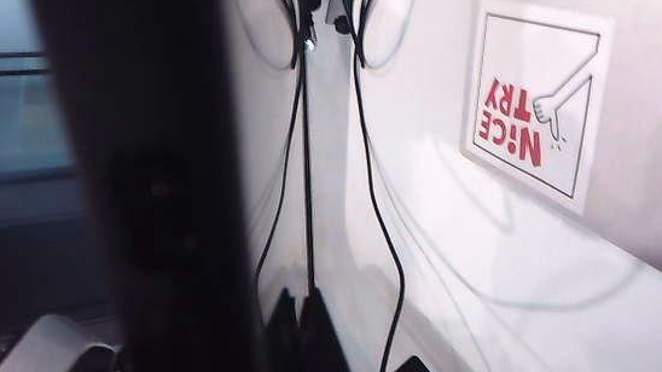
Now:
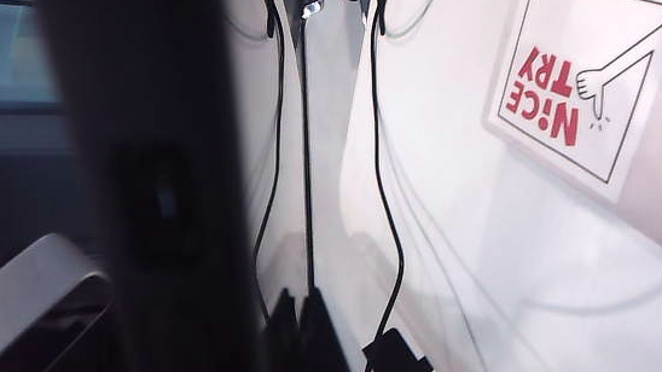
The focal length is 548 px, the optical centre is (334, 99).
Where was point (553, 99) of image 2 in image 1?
[517, 125]
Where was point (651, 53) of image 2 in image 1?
[590, 79]
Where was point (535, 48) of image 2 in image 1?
[496, 80]
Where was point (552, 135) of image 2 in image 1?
[521, 158]
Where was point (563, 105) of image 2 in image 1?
[526, 130]
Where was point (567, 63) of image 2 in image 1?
[523, 91]
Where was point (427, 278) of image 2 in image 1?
[432, 298]
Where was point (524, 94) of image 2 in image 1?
[493, 122]
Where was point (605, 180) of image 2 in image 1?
[570, 195]
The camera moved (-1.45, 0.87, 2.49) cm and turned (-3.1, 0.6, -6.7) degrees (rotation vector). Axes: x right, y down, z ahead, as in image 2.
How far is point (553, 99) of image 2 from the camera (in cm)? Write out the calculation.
Same point in image 1: (517, 125)
Lens distortion: small
Without the rotation = (517, 125) rotated by (3.1, -0.6, 6.7) degrees = (508, 116)
Disparity in x = 508 - 553 = -45 px
Pixels from centre = 508 - 334 = 174 px
Depth = (focal length · move right - pixels from centre · move ahead) / disparity = (548 · (-1.45) - 174 · 2.49) / (-45) = (-794.6 - 433.26) / (-45) = -1227.86 / (-45) = 27.3 cm
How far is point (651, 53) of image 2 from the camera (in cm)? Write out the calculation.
Same point in image 1: (590, 79)
Lens distortion: small
Without the rotation = (590, 79) rotated by (3.1, -0.6, 6.7) degrees = (586, 79)
Disparity in x = 586 - 651 = -65 px
Pixels from centre = 586 - 334 = 252 px
Depth = (focal length · move right - pixels from centre · move ahead) / disparity = (548 · (-1.45) - 252 · 2.49) / (-65) = (-794.6 - 627.48) / (-65) = -1422.08 / (-65) = 21.9 cm
